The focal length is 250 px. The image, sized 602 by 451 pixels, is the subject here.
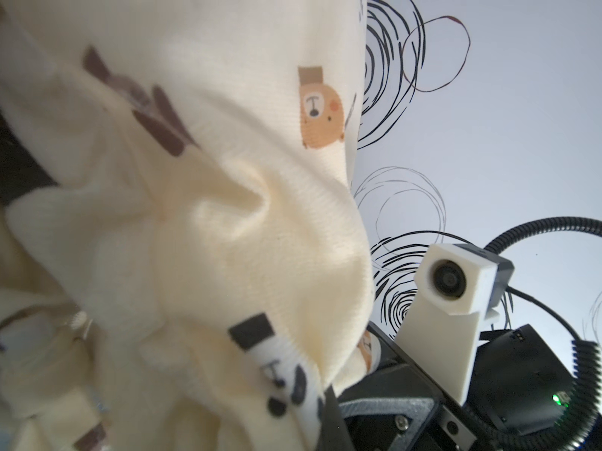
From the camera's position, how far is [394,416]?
0.423 ft

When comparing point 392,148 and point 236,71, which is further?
point 392,148

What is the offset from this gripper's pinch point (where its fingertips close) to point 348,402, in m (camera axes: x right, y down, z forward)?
(0.020, 0.028, 0.023)

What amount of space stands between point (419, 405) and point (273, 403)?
0.355ft

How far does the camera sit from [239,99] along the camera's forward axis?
0.236 feet

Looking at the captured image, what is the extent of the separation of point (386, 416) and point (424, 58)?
0.511 metres

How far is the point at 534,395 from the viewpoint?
0.164 m

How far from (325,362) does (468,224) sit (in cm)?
48.6

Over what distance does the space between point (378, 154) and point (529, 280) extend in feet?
1.150

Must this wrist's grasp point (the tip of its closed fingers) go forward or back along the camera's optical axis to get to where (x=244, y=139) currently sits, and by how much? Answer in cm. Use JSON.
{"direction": "back", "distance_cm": 2.3}

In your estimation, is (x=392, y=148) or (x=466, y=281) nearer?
(x=466, y=281)

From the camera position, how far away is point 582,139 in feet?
1.268

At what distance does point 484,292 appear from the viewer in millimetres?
131

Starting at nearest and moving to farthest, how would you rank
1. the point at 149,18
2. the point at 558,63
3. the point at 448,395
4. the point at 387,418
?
the point at 149,18 < the point at 387,418 < the point at 448,395 < the point at 558,63

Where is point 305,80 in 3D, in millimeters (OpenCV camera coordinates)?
(2, -49, 90)

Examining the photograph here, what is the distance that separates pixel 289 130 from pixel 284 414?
0.255 ft

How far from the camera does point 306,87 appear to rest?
90mm

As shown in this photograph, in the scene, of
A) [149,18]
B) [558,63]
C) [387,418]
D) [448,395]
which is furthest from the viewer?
[558,63]

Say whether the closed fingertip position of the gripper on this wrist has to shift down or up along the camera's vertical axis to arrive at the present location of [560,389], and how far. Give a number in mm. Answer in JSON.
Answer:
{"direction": "down", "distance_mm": 51}

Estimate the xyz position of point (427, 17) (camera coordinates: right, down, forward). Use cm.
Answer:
(21.8, -33.5, 42.7)

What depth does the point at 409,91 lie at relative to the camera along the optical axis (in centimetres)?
45.6

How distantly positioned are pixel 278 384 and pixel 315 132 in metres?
0.077

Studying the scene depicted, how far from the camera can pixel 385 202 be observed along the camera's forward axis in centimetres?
50.0

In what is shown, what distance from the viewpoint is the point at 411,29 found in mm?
433

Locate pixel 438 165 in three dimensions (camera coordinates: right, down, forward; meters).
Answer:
(0.256, -0.104, 0.461)

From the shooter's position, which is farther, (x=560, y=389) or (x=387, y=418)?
(x=560, y=389)

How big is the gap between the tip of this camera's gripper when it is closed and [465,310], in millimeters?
92
